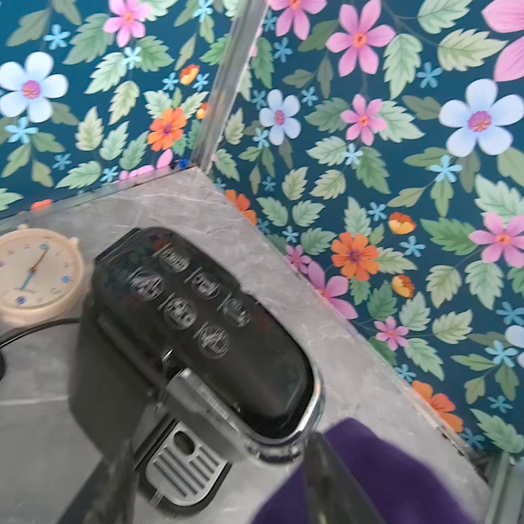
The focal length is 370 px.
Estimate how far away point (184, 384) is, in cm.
25.1
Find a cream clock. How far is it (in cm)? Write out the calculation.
Position in the image: (31, 267)
Edges: (17, 228), (43, 321)
Size in pixels = sqrt((43 - 17)^2 + (321 - 228)^2) = 97 px
True size: about 13.2 cm
Distance from the camera = focal length * true size / size in pixels = 370 * 13.2 / 97 = 50.4 cm
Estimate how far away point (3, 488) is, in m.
0.365
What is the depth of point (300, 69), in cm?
60.2
